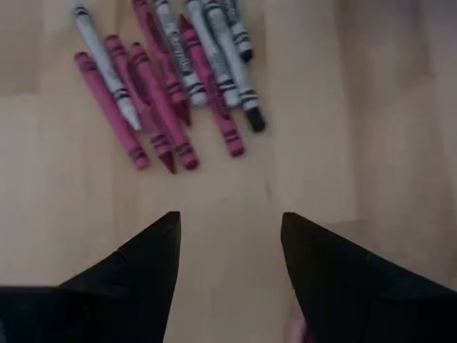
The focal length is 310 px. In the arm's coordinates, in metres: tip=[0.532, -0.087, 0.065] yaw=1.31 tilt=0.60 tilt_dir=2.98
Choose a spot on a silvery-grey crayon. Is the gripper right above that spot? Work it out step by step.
Silvery-grey crayon: pixel (215, 56)
Going straight down, the gripper lands at: (232, 235)
Error right in the picture ~ -0.007 m
Error up in the picture ~ 0.100 m
Picture right, in the arm's axes = (cos(yaw), sin(yaw)) = (cos(1.31), sin(1.31)) = (0.258, 0.966)
Picture up, in the arm's axes = (-sin(yaw), cos(yaw)) = (-0.966, 0.258)
Move = error right * picture right + error up * picture up = -0.007 * (0.258, 0.966) + 0.100 * (-0.966, 0.258) = (-0.098, 0.019) m
New position = tip + move = (0.532, -0.087) + (-0.098, 0.019) = (0.434, -0.068) m
Distance to move = sqrt((-0.098)**2 + 0.019**2) = 0.100 m
Lined up (within 0.02 m)? 0.100 >= 0.02, so no
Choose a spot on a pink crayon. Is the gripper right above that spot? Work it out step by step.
Pink crayon: pixel (86, 63)
Going straight down, the gripper lands at: (232, 235)
Error right in the picture ~ -0.083 m
Error up in the picture ~ 0.098 m
Picture right, in the arm's axes = (cos(yaw), sin(yaw)) = (cos(1.31), sin(1.31)) = (0.258, 0.966)
Picture up, in the arm's axes = (-sin(yaw), cos(yaw)) = (-0.966, 0.258)
Move = error right * picture right + error up * picture up = -0.083 * (0.258, 0.966) + 0.098 * (-0.966, 0.258) = (-0.116, -0.055) m
New position = tip + move = (0.532, -0.087) + (-0.116, -0.055) = (0.416, -0.142) m
Distance to move = sqrt((-0.116)**2 + (-0.055)**2) = 0.128 m
Lined up (within 0.02 m)? 0.128 >= 0.02, so no
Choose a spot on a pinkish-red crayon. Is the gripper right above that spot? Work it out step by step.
Pinkish-red crayon: pixel (141, 61)
Going straight down, the gripper lands at: (232, 235)
Error right in the picture ~ -0.050 m
Error up in the picture ~ 0.098 m
Picture right, in the arm's axes = (cos(yaw), sin(yaw)) = (cos(1.31), sin(1.31)) = (0.258, 0.966)
Picture up, in the arm's axes = (-sin(yaw), cos(yaw)) = (-0.966, 0.258)
Move = error right * picture right + error up * picture up = -0.050 * (0.258, 0.966) + 0.098 * (-0.966, 0.258) = (-0.108, -0.023) m
New position = tip + move = (0.532, -0.087) + (-0.108, -0.023) = (0.424, -0.110) m
Distance to move = sqrt((-0.108)**2 + (-0.023)**2) = 0.110 m
Lined up (within 0.02 m)? 0.110 >= 0.02, so no
